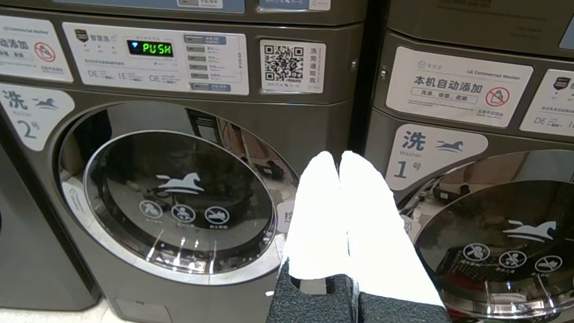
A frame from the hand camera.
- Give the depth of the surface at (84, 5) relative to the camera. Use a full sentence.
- From where the picture was taken, the surface at (84, 5) is about 60.5 centimetres away.
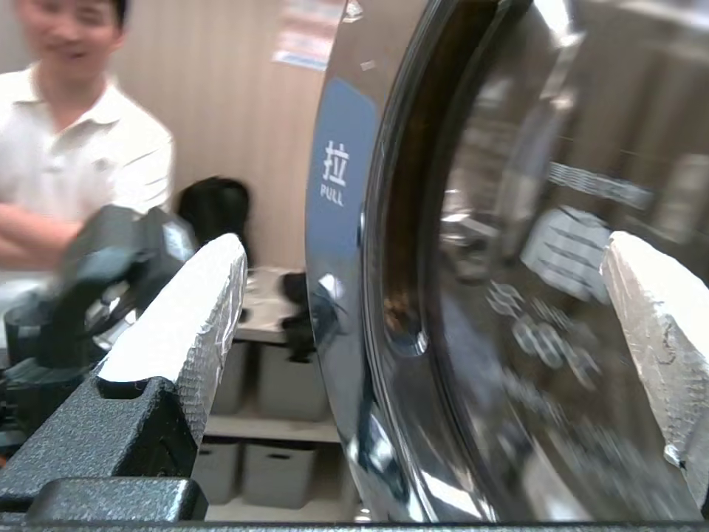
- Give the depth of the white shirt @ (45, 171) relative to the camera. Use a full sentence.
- From where the picture was taken, the white shirt @ (45, 171) is about 105.5 centimetres away.
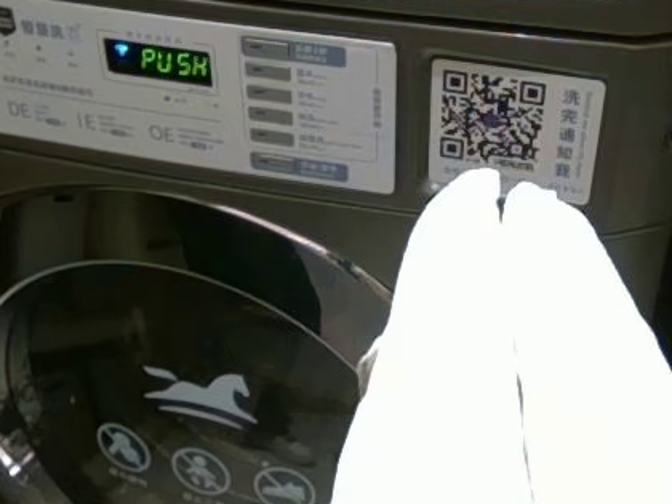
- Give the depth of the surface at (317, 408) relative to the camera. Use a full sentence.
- From where the picture was taken, the surface at (317, 408) is about 81.5 centimetres away.
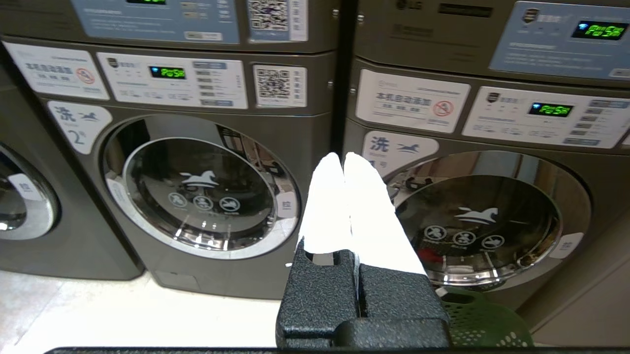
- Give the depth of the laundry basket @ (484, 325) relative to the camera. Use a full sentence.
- From where the picture was taken, the laundry basket @ (484, 325) is about 103.1 centimetres away.
